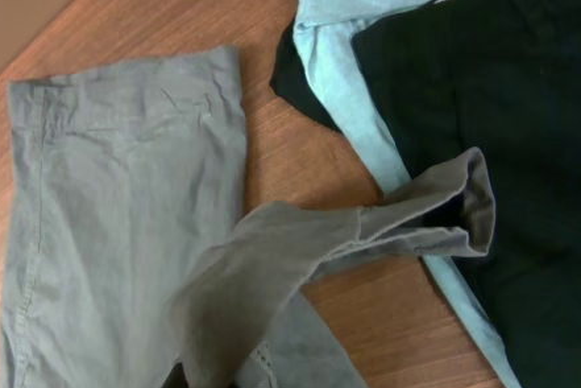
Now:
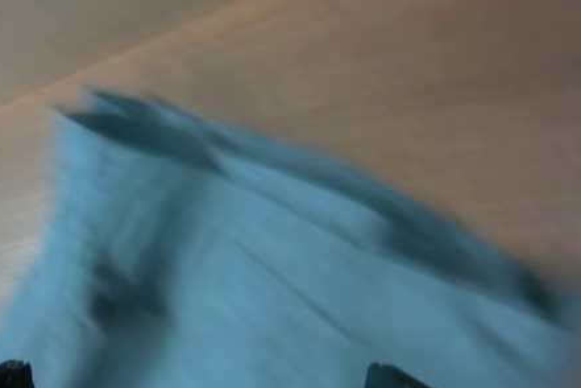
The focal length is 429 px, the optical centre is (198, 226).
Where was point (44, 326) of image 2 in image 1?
[34, 228]
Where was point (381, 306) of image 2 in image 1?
[184, 114]
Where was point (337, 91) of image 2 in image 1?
[132, 30]
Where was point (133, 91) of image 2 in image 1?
[32, 78]
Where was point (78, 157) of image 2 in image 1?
[15, 129]
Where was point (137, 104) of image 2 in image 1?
[37, 83]
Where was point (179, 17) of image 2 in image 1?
[41, 27]
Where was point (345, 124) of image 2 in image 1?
[141, 44]
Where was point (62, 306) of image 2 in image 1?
[40, 211]
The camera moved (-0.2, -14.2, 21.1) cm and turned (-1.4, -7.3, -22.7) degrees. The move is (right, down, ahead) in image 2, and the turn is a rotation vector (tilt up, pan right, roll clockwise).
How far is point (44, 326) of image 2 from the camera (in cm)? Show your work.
In image 1: (34, 228)
Lens distortion: small
Without the rotation = (34, 228) rotated by (1.4, 7.3, 22.7) degrees = (106, 167)
Parallax in y = 167 − 326 = -159 px
Pixels from centre = 167 − 226 = -59 px
Depth = (focal length × move down − pixels from centre × move ahead) / parallax = (429 × (-14.2) − (-59) × 21.1) / (-159) = (-6091.8 − (-1244.9)) / (-159) = -4846.9 / (-159) = 30.5 cm
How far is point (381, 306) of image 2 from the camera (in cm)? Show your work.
In image 1: (184, 114)
Lens distortion: small
Without the rotation = (184, 114) rotated by (1.4, 7.3, 22.7) degrees = (285, 116)
Parallax in y = 116 − 306 = -190 px
Pixels from centre = 116 − 226 = -110 px
Depth = (focal length × move down − pixels from centre × move ahead) / parallax = (429 × (-14.2) − (-110) × 21.1) / (-190) = (-6091.8 − (-2321)) / (-190) = -3770.8 / (-190) = 19.8 cm
